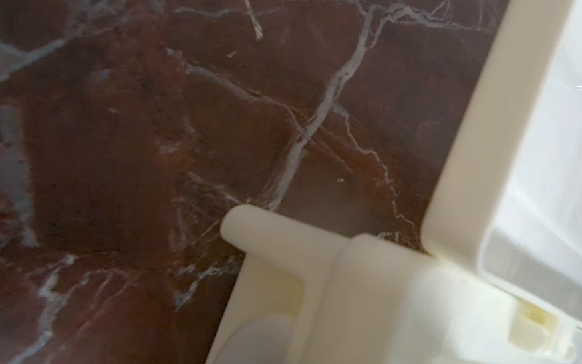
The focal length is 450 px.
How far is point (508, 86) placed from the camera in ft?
0.274

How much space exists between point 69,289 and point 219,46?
71mm

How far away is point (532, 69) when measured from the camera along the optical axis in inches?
3.22

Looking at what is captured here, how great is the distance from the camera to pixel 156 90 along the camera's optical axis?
124mm

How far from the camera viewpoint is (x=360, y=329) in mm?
83

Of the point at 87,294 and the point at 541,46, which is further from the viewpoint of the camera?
the point at 87,294

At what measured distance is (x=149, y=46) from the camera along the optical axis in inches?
4.75

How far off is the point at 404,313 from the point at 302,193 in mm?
82

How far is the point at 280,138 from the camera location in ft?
0.491

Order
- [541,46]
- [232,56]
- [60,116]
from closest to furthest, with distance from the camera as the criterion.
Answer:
[541,46]
[60,116]
[232,56]

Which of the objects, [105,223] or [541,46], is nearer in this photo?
[541,46]

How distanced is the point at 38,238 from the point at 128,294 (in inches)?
1.05

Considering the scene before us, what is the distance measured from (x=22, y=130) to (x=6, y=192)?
14 mm

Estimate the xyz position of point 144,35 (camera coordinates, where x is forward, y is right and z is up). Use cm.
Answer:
(12.0, -3.7, 3.6)

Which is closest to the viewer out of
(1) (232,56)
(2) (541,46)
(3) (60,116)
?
(2) (541,46)

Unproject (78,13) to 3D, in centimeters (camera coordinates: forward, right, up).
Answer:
(11.0, -4.9, 3.7)

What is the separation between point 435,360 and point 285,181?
0.266 ft

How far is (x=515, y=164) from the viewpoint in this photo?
8.1cm

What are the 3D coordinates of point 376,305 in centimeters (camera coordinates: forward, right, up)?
(8.3, 1.6, -2.1)

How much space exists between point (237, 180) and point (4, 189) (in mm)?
58

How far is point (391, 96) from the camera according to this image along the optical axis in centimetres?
17.9

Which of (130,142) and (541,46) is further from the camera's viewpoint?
(130,142)

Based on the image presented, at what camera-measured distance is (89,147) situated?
0.117 meters
